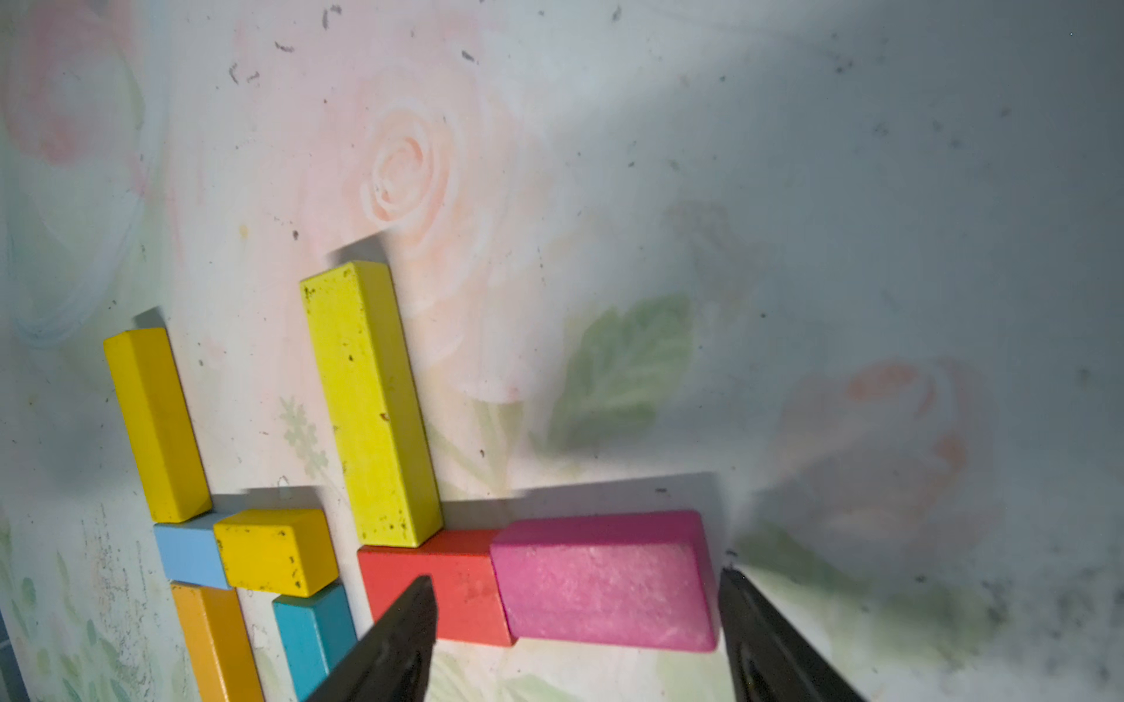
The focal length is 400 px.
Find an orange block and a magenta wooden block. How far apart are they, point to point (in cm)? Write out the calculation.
Orange block: pixel (224, 666), depth ≈ 20.3 cm
Magenta wooden block: pixel (610, 578), depth ≈ 10.2 cm
Gap across the image ≈ 21.0 cm
Depth gap = 20.3 − 10.2 = 10.1 cm
Distance = √(gap across the image² + depth gap²) = √(21.0² + 10.1²) = 23.3 cm
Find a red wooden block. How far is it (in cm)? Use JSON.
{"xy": [454, 559], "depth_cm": 12.3}
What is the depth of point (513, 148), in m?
0.111
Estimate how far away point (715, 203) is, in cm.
9.3
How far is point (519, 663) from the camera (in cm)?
13.9
